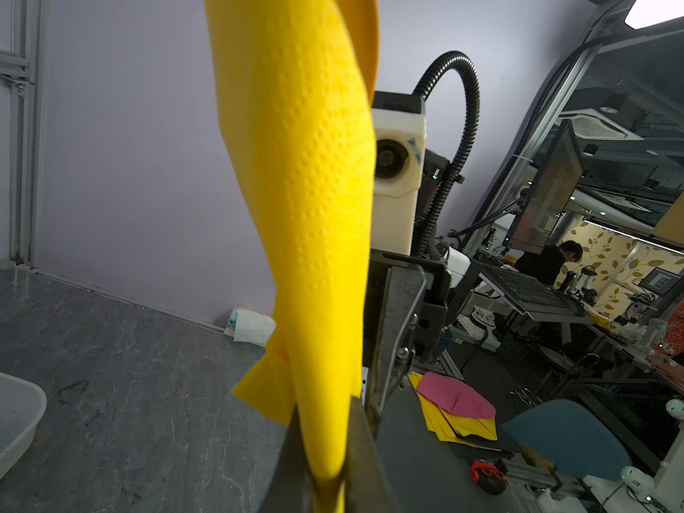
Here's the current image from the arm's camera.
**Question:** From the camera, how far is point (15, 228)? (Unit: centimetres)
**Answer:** approx. 60.8 cm

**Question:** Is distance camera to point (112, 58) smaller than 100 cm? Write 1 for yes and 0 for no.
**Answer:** 1

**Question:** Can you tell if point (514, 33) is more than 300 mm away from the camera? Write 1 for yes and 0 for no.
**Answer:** 1

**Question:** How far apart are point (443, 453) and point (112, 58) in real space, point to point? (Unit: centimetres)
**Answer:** approx. 107.1 cm

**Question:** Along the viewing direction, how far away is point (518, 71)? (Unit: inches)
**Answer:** approx. 25.3 in

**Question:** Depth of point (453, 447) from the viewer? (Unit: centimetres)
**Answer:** approx. 72.9 cm

